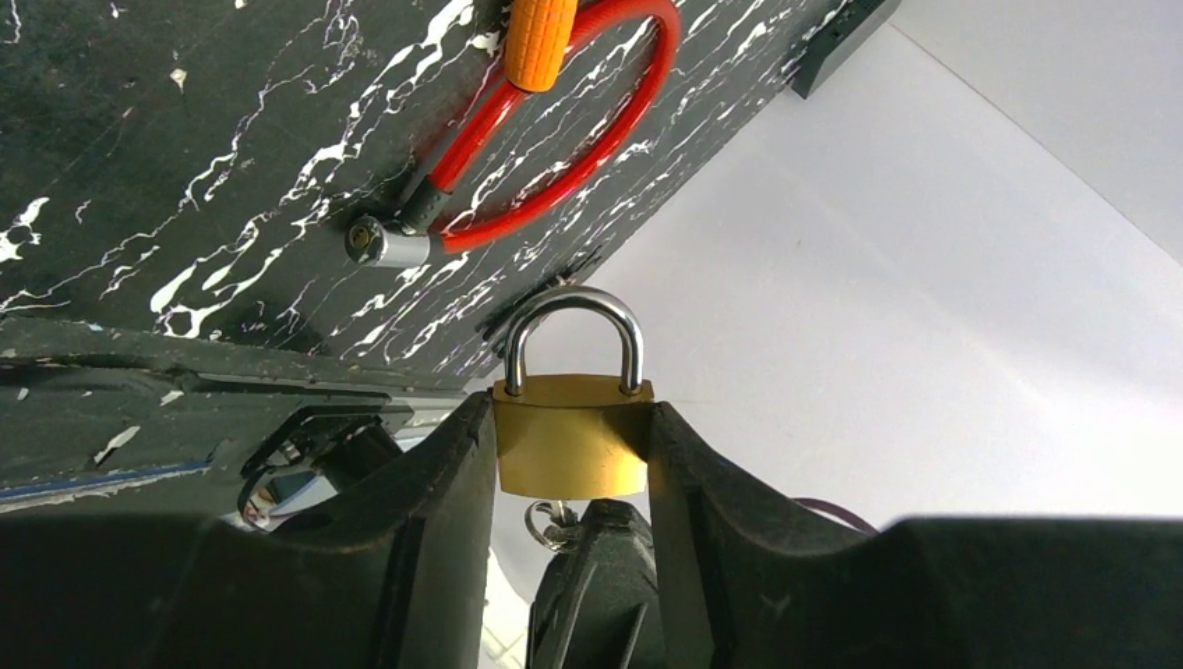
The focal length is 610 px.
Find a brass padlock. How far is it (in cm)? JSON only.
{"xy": [568, 417], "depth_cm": 13.3}
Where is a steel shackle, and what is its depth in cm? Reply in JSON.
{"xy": [597, 305], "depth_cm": 13.1}
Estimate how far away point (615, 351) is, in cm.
77.2
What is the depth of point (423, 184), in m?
0.30
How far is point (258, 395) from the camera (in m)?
0.36
